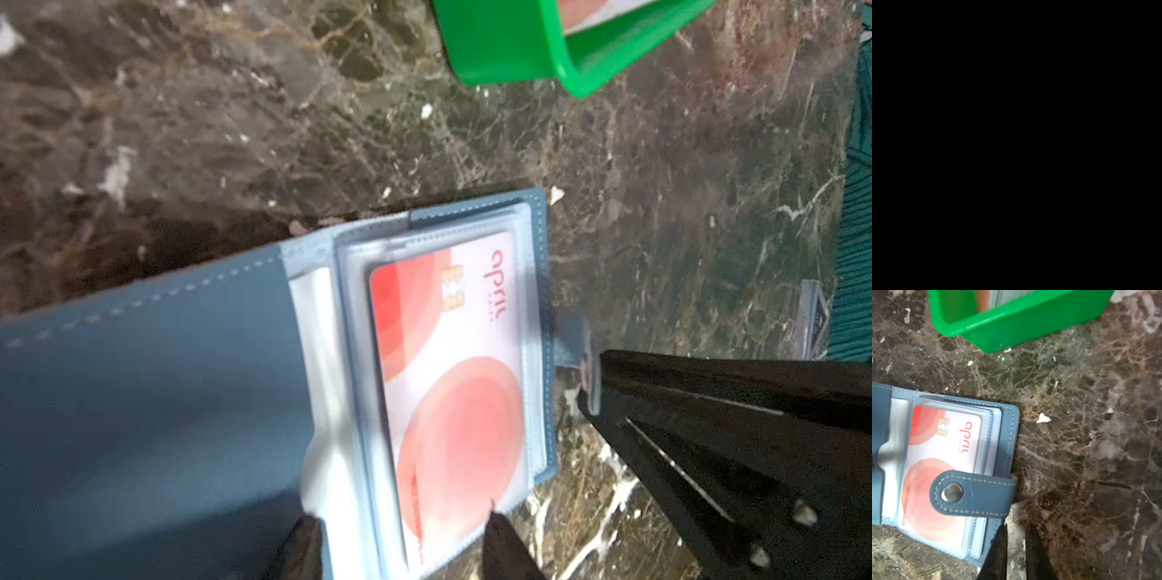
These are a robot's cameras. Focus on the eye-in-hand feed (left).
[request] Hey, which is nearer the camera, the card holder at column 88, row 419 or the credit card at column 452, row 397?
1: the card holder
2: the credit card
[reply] 1
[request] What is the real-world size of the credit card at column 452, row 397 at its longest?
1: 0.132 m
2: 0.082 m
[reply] 2
